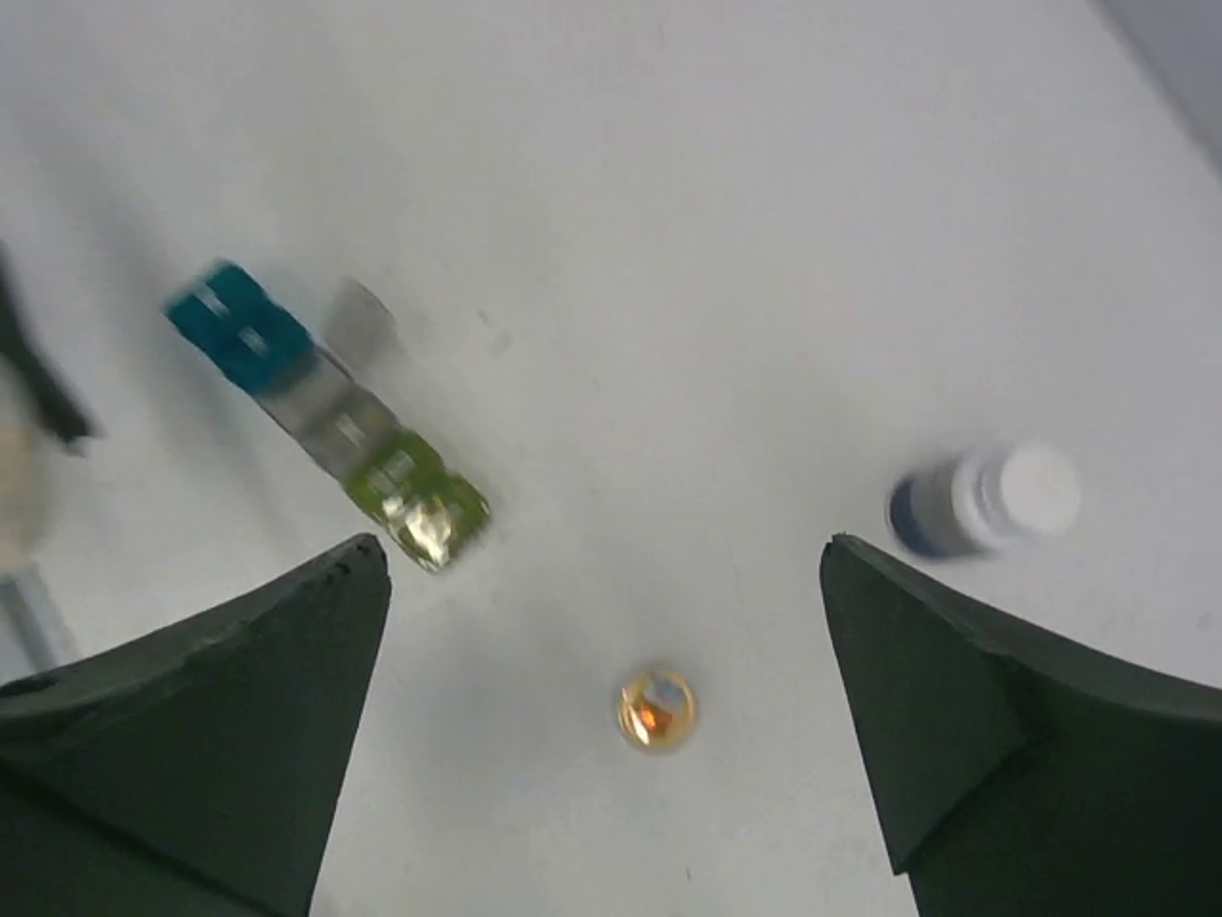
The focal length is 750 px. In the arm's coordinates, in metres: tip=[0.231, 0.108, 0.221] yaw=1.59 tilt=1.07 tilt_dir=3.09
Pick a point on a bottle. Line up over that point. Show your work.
Bottle: at (995, 497)
Where the gripper would land: (550, 583)
Gap right in the image ≈ 0.183 m
Gap up in the image ≈ 0.034 m
Image right, in the arm's axes = (cos(yaw), sin(yaw)) = (cos(1.59), sin(1.59)) = (-0.019, 1.000)
Image up, in the arm's axes = (-sin(yaw), cos(yaw)) = (-1.000, -0.019)
Move = gap right × image right + gap up × image up = 0.183 × (-0.019, 1.000) + 0.034 × (-1.000, -0.019) = (-0.037, 0.182) m
Target = tip + move = (0.231, 0.108) + (-0.037, 0.182) = (0.194, 0.290) m
Distance to move = √((-0.037)² + 0.182²) = 0.186 m
Lined up before the move (within 0.02 m)? 0.186 ≥ 0.02, so no
